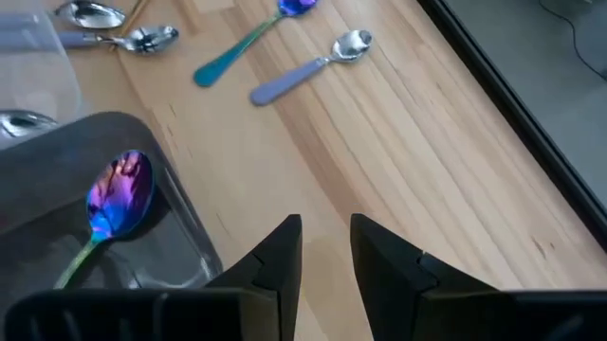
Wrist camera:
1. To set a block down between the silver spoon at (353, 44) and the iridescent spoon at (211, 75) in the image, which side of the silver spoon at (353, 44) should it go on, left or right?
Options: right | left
left
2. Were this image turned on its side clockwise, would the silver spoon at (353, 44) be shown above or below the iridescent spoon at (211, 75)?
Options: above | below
below
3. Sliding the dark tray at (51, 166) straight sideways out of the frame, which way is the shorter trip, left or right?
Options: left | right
left
